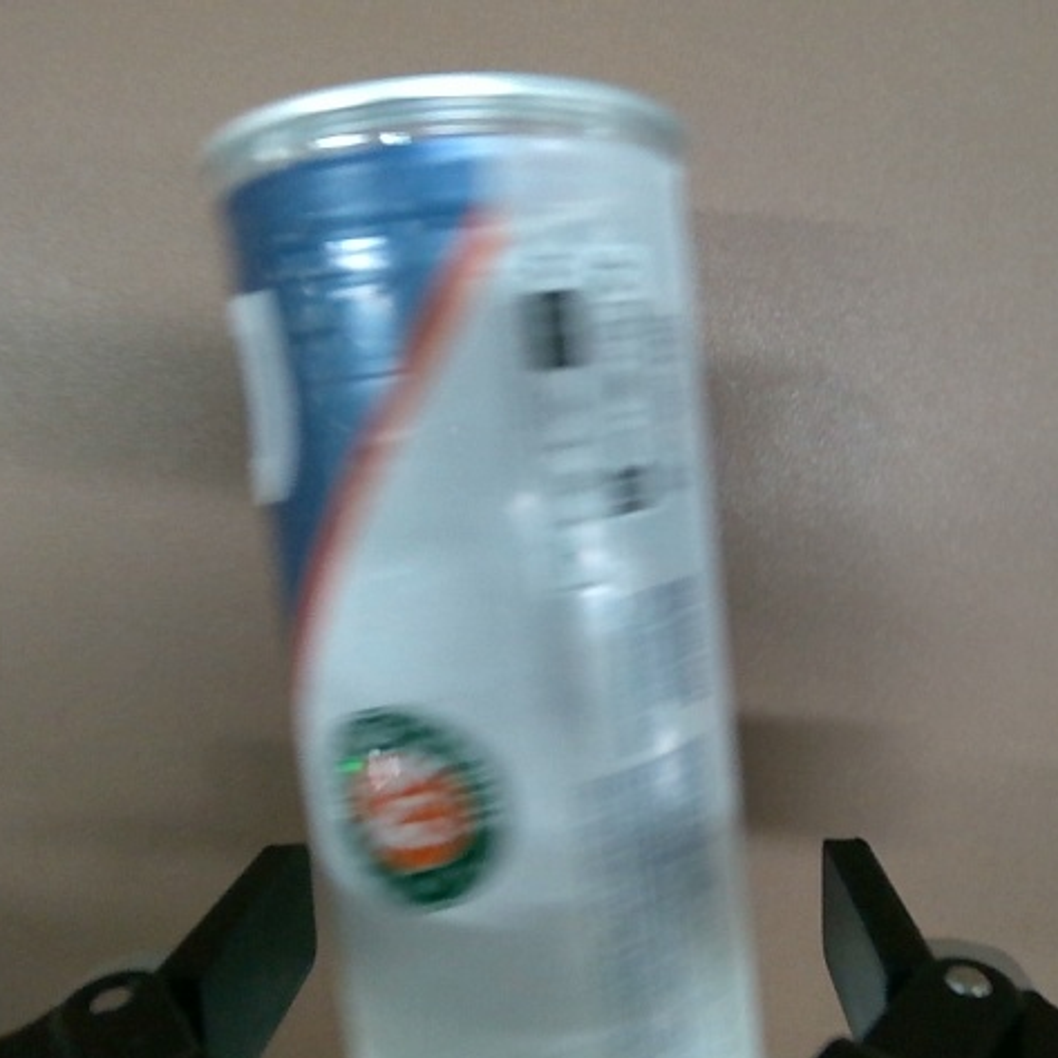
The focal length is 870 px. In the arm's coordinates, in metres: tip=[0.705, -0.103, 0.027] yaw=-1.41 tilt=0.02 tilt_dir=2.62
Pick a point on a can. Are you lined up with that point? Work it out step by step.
Can: at (464, 307)
Going straight down, the gripper lands at: (568, 855)
Error right in the picture ≈ -0.008 m
Error up in the picture ≈ 0.094 m
Picture right, in the arm's axes = (cos(yaw), sin(yaw)) = (cos(-1.41), sin(-1.41)) = (0.160, -0.987)
Picture up, in the arm's axes = (-sin(yaw), cos(yaw)) = (0.987, 0.160)
Move = error right · picture right + error up · picture up = -0.008 · (0.160, -0.987) + 0.094 · (0.987, 0.160) = (0.091, 0.023) m
Target = tip + move = (0.705, -0.103) + (0.091, 0.023) = (0.796, -0.080) m
Length of the move = √(0.091² + 0.023²) = 0.094 m
Lined up (within 0.02 m)? 0.094 ≥ 0.02, so no
